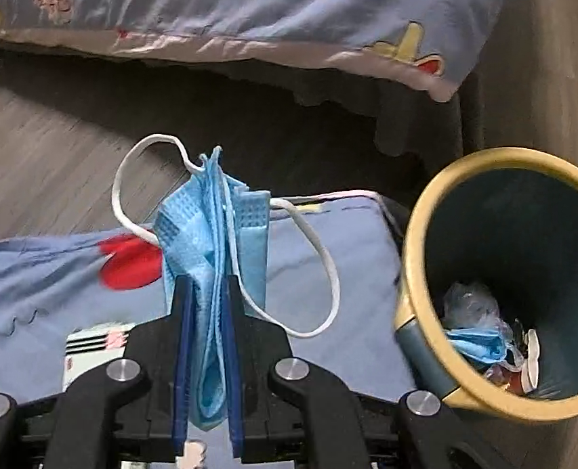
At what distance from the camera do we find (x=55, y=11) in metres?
0.679

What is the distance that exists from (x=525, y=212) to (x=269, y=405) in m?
0.433

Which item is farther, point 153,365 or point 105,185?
point 105,185

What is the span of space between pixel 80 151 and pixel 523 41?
45.73 inches

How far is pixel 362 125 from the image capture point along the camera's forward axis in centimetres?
77.3

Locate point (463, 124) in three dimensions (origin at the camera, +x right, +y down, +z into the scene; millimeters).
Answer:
(245, -141, 523)

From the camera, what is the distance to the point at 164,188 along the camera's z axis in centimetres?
73.6

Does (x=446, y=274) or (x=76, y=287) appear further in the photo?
(x=446, y=274)

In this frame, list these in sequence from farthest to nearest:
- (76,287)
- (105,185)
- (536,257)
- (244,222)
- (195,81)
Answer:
(195,81) > (105,185) > (536,257) > (76,287) > (244,222)

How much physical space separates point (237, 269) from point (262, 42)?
40.9cm

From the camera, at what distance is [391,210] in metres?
0.426

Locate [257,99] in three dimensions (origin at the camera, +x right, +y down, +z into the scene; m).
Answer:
(-0.060, -0.281, 0.833)

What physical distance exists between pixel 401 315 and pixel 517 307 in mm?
295

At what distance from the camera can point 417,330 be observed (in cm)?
30.0

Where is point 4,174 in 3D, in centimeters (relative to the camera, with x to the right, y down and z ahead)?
(-66.0, -12.9, 80.2)

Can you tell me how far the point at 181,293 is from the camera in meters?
0.107

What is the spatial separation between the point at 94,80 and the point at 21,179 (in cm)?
34.0

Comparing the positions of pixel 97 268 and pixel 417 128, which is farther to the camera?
pixel 417 128

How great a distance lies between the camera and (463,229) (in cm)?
43.2

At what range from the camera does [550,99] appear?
788mm

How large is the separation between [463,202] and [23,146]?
95.1 cm

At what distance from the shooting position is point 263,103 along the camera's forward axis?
0.827 metres

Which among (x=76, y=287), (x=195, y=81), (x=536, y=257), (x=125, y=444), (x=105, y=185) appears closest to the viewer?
(x=125, y=444)
